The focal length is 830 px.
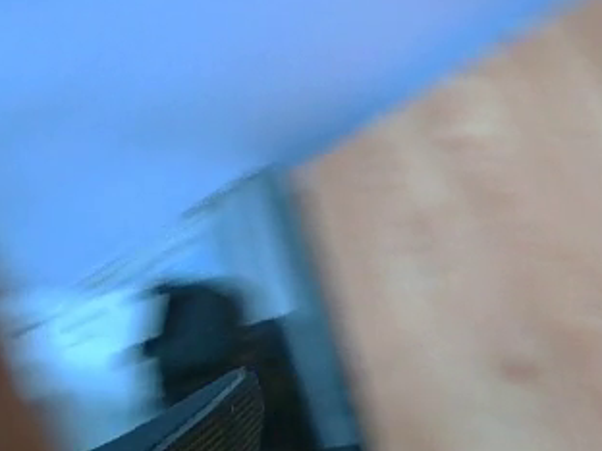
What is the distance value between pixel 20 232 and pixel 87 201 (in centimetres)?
7.3

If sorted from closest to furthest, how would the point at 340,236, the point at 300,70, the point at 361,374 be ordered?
the point at 361,374
the point at 340,236
the point at 300,70

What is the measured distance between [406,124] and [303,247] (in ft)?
0.502

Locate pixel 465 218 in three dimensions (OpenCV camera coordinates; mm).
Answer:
(137, -6, 677)

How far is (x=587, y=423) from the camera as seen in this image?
0.501 meters

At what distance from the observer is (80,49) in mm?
778

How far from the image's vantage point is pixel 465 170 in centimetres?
71.2

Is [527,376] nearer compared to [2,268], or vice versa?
[527,376]

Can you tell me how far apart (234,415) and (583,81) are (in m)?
0.633

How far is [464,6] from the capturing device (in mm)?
795

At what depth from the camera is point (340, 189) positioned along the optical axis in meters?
0.793

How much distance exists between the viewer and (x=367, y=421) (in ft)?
1.997

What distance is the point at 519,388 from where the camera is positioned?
0.548 metres

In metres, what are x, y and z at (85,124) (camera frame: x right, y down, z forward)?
(-0.188, -0.090, 0.822)

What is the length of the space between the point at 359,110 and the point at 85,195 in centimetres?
27.7

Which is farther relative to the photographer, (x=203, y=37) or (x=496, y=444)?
(x=203, y=37)

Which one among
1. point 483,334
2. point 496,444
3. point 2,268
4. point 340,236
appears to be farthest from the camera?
point 2,268

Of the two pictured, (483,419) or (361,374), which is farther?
(361,374)

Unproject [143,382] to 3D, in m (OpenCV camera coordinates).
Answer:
(-0.096, 0.101, 0.555)

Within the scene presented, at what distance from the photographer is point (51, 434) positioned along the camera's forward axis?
0.319m

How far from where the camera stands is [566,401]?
51.9 cm

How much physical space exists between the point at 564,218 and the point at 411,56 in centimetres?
27.5

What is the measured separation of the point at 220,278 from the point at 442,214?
0.232 meters
